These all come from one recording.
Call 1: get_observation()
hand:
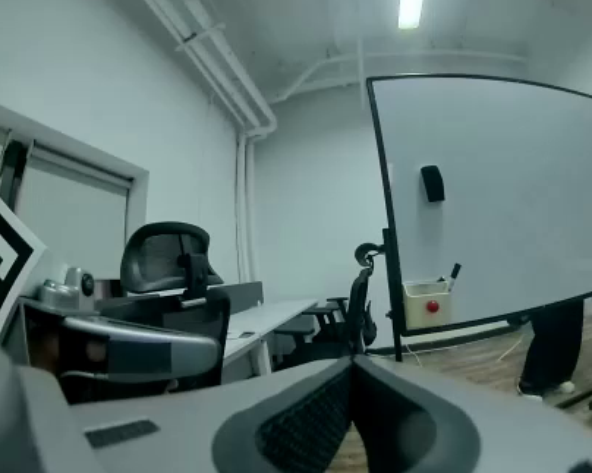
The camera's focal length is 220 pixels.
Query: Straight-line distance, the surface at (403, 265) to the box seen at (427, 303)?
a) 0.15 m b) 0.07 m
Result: a)
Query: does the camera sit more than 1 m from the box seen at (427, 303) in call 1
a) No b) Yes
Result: a)
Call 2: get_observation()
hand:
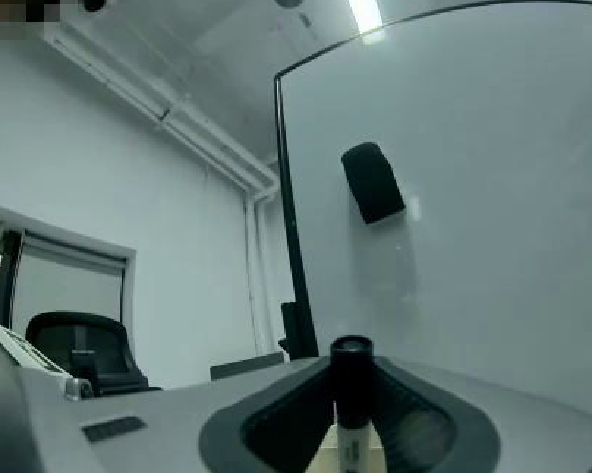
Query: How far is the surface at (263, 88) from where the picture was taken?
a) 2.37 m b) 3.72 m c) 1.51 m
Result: a)
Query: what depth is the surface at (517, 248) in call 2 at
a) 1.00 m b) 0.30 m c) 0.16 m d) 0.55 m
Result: c)
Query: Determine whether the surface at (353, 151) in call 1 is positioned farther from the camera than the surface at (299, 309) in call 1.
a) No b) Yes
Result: b)
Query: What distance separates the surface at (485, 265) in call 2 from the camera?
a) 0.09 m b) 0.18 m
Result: b)
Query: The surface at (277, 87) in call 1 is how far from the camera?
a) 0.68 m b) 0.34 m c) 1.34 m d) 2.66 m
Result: d)
